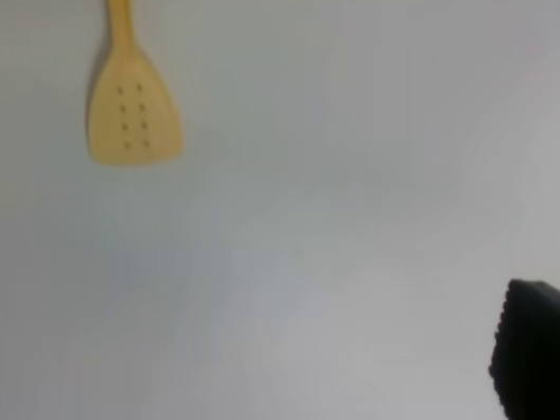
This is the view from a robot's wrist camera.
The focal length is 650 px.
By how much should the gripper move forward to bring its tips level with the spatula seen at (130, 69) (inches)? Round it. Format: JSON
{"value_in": 9}

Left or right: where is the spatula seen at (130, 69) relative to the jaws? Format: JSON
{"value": "left"}

